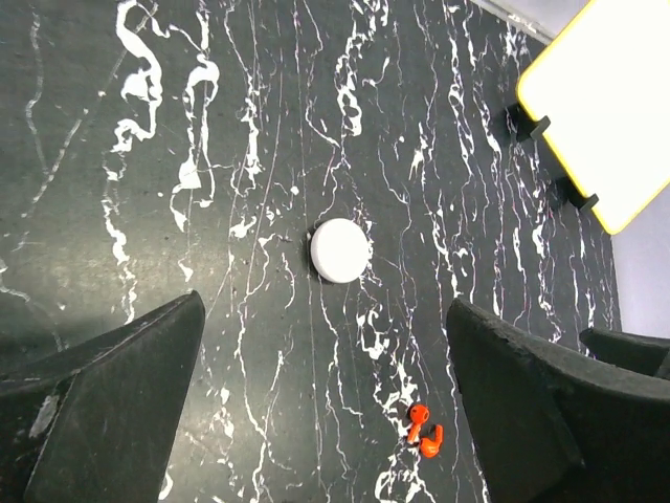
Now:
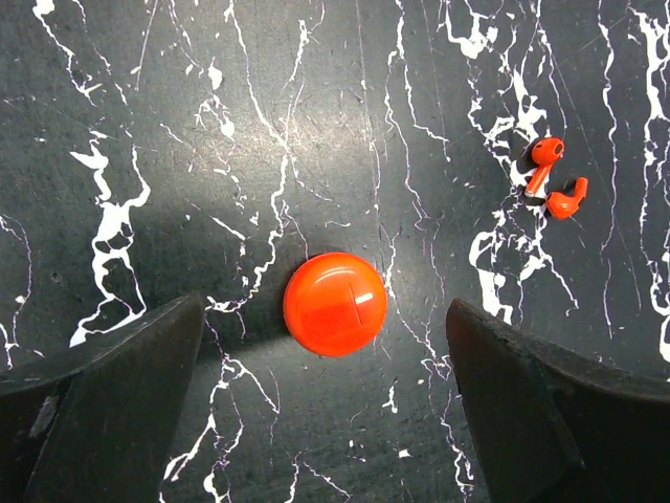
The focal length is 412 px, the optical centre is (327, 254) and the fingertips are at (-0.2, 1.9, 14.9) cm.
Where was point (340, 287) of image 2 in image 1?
out of view
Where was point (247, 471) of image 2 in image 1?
out of view
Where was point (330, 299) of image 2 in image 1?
out of view
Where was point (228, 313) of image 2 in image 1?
out of view
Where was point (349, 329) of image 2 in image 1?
out of view
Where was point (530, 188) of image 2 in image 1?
[410, 437]
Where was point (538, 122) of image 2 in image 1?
[413, 392]
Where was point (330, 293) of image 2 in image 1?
out of view
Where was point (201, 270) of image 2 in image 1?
out of view
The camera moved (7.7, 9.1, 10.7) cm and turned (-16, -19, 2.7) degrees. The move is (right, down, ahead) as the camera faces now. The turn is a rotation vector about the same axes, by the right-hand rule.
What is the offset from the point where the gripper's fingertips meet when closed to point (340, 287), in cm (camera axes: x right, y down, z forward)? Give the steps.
Match in image 1: out of view, so can't triangulate
Depth ≈ 18.4 cm
Right of the camera = (x − centre x) × depth ÷ focal length = (340 − 327) × 18.4 ÷ 412 = 0.6 cm
Down from the camera = (y − centre y) × depth ÷ focal length = (287 − 254) × 18.4 ÷ 412 = 1.5 cm
From the fingertips = (right, down, depth) − fingertips = (0.6, 1.5, 18.4) − (-0.2, 1.9, 14.9) = (0.8, -0.4, 3.5) cm
Between the fingers? no
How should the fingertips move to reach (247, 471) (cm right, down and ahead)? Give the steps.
Match in image 1: out of view, so can't triangulate
Depth ≈ 20.6 cm
Right of the camera = (x − centre x) × depth ÷ focal length = (247 − 327) × 20.6 ÷ 412 = -4.0 cm
Down from the camera = (y − centre y) × depth ÷ focal length = (471 − 254) × 20.6 ÷ 412 = 10.9 cm
From the fingertips = (right, down, depth) − fingertips = (-4.0, 10.9, 20.6) − (-0.2, 1.9, 14.9) = (-3.8, 9.0, 5.7) cm
Between the fingers? no
